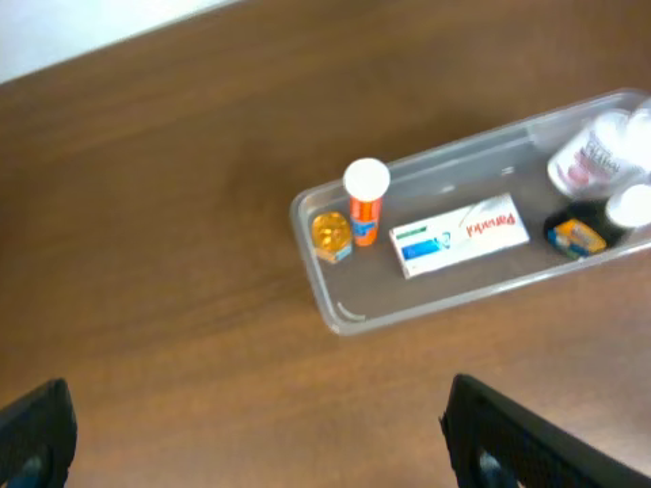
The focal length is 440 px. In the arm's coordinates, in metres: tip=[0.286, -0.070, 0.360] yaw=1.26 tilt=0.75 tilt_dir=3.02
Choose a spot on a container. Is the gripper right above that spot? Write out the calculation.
Container: pixel (490, 164)
Going straight down, the gripper lands at: (323, 376)
Offset right in the image ≈ 0.174 m
Offset up in the image ≈ 0.207 m
Image right, in the arm's axes = (cos(yaw), sin(yaw)) = (cos(1.26), sin(1.26)) = (0.306, 0.952)
Image up, in the arm's axes = (-sin(yaw), cos(yaw)) = (-0.952, 0.306)
Move = offset right * image right + offset up * image up = 0.174 * (0.306, 0.952) + 0.207 * (-0.952, 0.306) = (-0.144, 0.229) m
Goal = tip + move = (0.286, -0.070) + (-0.144, 0.229) = (0.142, 0.159) m
Length of the move = sqrt((-0.144)^2 + 0.229^2) = 0.271 m
Lined up (within 0.02 m)? 0.271 >= 0.02, so no
